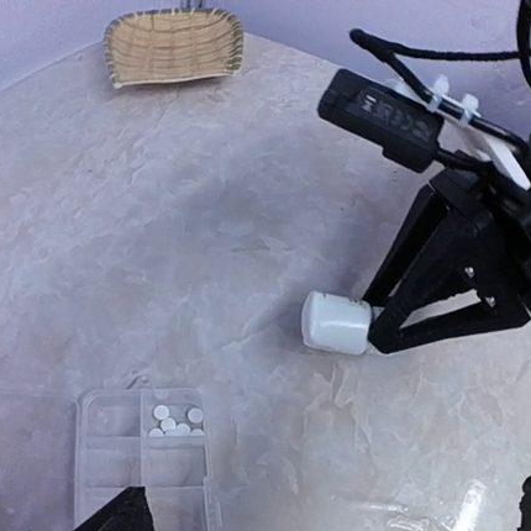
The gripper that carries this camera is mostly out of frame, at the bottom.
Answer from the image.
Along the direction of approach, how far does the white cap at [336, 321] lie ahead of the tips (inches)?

5.0in.

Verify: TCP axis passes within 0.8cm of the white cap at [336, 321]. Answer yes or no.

No.

